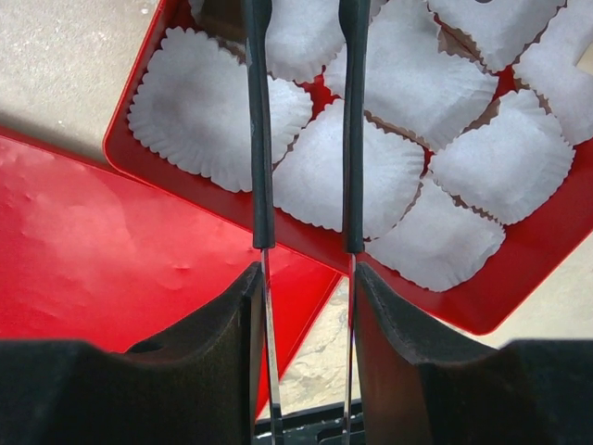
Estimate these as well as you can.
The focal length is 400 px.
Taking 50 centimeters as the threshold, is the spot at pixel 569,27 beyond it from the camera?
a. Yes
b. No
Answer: b
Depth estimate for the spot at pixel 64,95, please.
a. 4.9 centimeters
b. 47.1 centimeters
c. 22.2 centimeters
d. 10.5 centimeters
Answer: c
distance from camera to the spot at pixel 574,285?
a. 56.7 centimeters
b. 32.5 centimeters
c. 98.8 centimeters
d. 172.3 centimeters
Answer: b
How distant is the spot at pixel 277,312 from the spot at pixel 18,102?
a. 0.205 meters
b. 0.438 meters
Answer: a
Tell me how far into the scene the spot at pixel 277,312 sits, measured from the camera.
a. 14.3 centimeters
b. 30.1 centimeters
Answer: b
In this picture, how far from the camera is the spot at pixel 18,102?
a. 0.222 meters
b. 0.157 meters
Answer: a
